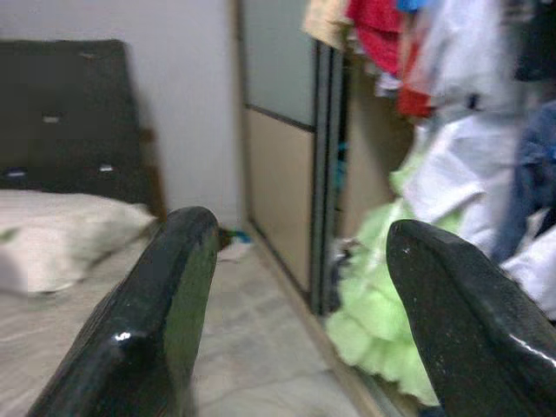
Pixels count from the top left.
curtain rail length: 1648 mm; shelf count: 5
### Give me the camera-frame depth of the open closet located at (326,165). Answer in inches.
Approximately 38.8 inches.

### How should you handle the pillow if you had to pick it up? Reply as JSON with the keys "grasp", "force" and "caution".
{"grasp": "pinch a corner or edge of the fabric", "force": "gentle but firm enough not to slip", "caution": "lift slowly, as it is soft and may sag"}

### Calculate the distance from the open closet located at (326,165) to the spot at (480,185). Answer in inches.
My estimate is 16.9 inches.

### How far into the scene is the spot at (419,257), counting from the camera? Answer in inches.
Approximately 3.3 inches.

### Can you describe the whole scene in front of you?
This looks like a bedroom, with part of a bed and a pillow on the left and a wardrobe with clothes on the right. A tiled floor runs between them, and two dark gripper fingers are in the foreground. The picture is somewhat blurry.

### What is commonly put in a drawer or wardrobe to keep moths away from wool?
Cedar wood or lavender

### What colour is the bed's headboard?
Dark grey or black

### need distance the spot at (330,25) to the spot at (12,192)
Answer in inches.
Somewhere around 36.7 inches.

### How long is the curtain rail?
1648 mm

